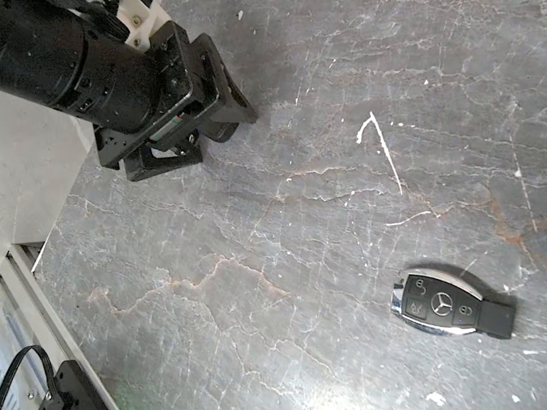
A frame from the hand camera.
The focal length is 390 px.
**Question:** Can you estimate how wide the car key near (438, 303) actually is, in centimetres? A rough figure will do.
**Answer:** Approximately 3 centimetres.

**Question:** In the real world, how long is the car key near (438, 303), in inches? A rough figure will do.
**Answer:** Approximately 3 inches.

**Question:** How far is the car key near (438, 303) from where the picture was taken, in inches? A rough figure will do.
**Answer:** Approximately 9 inches.

